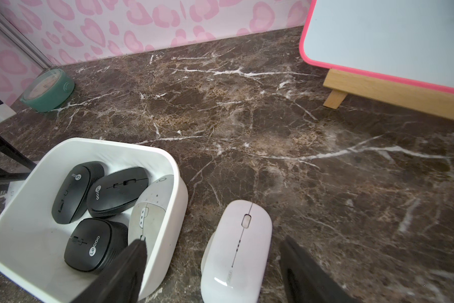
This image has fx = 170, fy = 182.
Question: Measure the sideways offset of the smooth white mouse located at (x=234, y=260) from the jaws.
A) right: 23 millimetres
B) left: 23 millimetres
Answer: A) right: 23 millimetres

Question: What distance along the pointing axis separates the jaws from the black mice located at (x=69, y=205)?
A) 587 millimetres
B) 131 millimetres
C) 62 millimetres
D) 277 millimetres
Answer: B) 131 millimetres

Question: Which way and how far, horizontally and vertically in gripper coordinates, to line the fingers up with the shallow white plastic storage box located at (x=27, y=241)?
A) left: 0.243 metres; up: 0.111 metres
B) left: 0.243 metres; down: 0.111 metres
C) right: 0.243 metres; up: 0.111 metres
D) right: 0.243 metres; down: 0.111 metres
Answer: B) left: 0.243 metres; down: 0.111 metres

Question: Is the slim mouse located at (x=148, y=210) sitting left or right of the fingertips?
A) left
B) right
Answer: A) left

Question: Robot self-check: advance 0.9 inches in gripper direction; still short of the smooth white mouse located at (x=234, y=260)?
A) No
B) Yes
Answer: B) Yes

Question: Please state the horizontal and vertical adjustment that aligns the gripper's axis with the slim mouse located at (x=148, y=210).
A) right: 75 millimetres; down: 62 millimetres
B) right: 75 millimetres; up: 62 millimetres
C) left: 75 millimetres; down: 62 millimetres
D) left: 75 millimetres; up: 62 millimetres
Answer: C) left: 75 millimetres; down: 62 millimetres

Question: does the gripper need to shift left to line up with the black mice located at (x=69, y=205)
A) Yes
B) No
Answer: A) Yes

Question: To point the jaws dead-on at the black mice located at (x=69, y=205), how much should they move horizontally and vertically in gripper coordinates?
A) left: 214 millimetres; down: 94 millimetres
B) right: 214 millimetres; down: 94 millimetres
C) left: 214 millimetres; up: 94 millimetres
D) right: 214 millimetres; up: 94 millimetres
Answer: A) left: 214 millimetres; down: 94 millimetres

